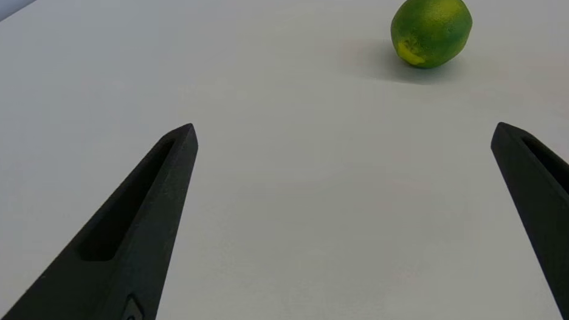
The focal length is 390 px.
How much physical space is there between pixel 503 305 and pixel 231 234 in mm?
140

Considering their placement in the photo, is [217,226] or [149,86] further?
[149,86]

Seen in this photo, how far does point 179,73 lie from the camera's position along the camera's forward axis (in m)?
0.330

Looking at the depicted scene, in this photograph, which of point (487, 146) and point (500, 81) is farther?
point (500, 81)

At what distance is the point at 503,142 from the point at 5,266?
22.0 cm

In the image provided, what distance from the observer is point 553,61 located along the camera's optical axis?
372 mm

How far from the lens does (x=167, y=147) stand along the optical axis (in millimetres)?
109

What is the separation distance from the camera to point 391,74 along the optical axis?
1.115 ft

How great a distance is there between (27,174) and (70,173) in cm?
2.4

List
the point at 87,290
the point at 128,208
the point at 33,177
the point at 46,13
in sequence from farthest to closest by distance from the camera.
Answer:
1. the point at 46,13
2. the point at 33,177
3. the point at 128,208
4. the point at 87,290

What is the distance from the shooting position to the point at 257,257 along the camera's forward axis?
199 mm

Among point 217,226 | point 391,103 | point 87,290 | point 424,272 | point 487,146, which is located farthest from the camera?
point 391,103

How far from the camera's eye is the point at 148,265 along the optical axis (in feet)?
0.278

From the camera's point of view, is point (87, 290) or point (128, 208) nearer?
point (87, 290)

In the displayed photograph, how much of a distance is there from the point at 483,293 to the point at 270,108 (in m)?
0.187

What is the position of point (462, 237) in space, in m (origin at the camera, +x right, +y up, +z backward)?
(0.098, -0.043, -0.209)

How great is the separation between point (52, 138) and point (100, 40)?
140 millimetres

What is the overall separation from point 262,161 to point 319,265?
8.3cm

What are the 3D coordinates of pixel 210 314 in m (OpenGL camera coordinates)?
(-0.032, -0.068, -0.177)

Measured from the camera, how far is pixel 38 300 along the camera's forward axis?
6.8cm

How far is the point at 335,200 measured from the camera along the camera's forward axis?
228 millimetres

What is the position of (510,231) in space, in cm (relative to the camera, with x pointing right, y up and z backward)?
(12.9, -4.1, -21.2)

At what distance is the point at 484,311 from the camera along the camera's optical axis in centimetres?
17.7
